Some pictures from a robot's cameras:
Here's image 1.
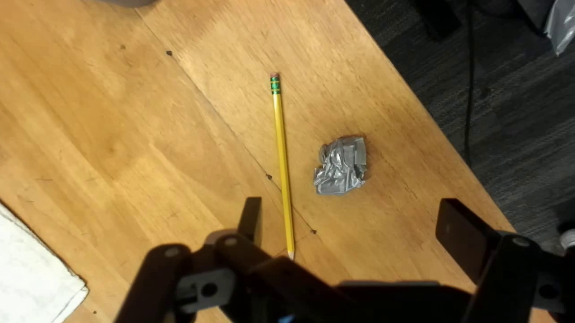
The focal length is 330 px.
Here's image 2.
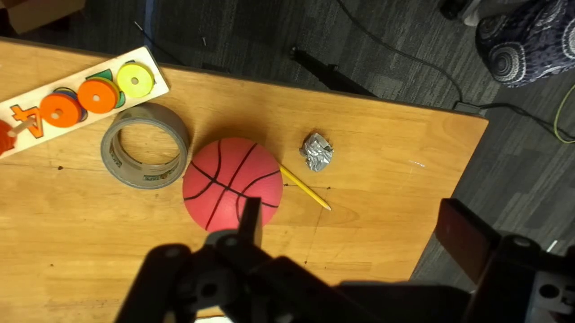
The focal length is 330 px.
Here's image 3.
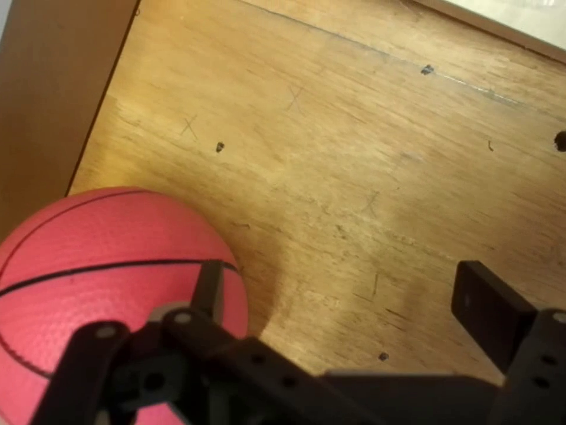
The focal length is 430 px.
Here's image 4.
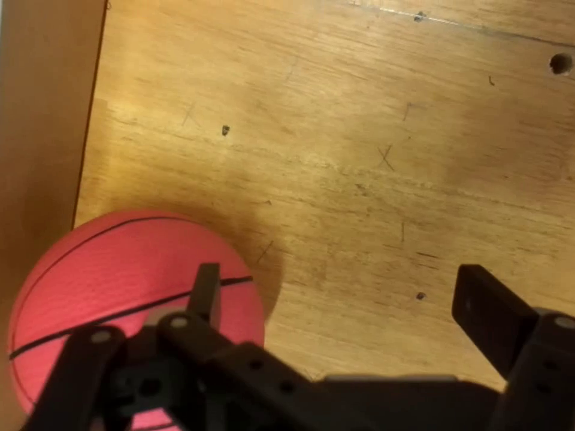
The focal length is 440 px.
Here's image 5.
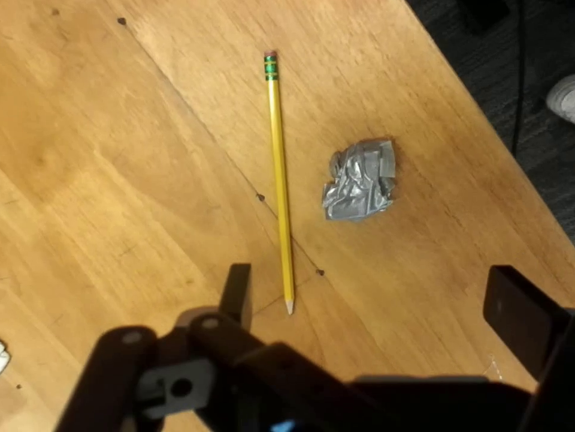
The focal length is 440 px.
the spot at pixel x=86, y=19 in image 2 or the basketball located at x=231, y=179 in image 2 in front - The basketball located at x=231, y=179 in image 2.
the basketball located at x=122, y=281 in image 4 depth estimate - 16.8 centimeters.
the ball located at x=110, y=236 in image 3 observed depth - 16.0 centimeters.
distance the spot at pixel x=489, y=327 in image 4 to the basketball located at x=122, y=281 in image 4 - 13.1 centimeters.
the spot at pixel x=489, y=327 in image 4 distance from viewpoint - 14.4 centimeters.
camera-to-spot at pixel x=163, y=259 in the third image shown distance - 16.3 centimeters.
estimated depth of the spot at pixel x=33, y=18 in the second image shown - 90.0 centimeters.
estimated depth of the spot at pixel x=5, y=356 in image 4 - 23.7 centimeters.
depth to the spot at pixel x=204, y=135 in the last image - 30.0 centimeters.
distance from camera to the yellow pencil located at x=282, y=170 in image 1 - 30.3 centimeters.
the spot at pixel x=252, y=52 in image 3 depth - 23.6 centimeters.
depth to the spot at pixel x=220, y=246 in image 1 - 11.3 centimeters.
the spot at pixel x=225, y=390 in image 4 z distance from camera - 9.0 centimeters.
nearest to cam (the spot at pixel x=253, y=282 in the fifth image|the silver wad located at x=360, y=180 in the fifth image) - The silver wad located at x=360, y=180 in the fifth image.
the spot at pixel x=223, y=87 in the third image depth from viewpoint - 24.2 centimeters.
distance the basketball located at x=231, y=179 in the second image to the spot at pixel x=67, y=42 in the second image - 113.1 centimeters.
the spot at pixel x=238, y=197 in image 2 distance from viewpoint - 35.1 centimeters.
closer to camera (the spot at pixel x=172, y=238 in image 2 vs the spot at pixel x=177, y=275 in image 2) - The spot at pixel x=177, y=275 in image 2.
